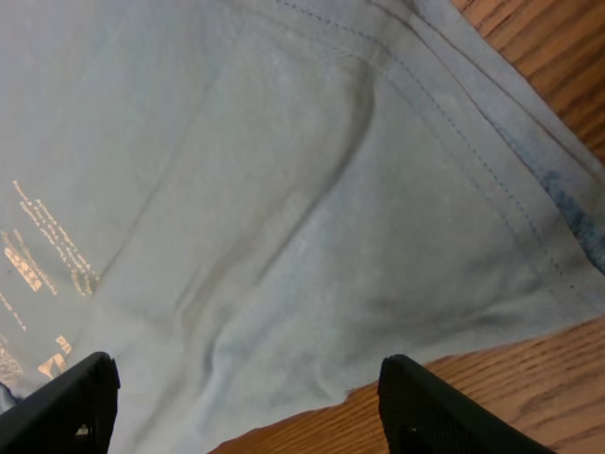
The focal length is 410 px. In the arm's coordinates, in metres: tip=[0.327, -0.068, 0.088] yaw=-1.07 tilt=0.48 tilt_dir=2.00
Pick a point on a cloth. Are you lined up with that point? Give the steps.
Cloth: at (255, 193)
Spot straight below the gripper: (353, 229)
Gap right in the image ≈ -0.048 m
Gap up in the image ≈ 0.008 m
Image right, in the arm's axes = (cos(yaw), sin(yaw)) = (cos(-1.07), sin(-1.07)) = (0.480, -0.877)
Image up, in the arm's axes = (-sin(yaw), cos(yaw)) = (0.877, 0.480)
Move = gap right × image right + gap up × image up = -0.048 × (0.480, -0.877) + 0.008 × (0.877, 0.480) = (-0.016, 0.046) m
Goal = tip + move = (0.327, -0.068) + (-0.016, 0.046) = (0.311, -0.022) m
Length of the move = √((-0.016)² + 0.046²) = 0.049 m
Lined up (within 0.02 m)? 0.049 ≥ 0.02, so no
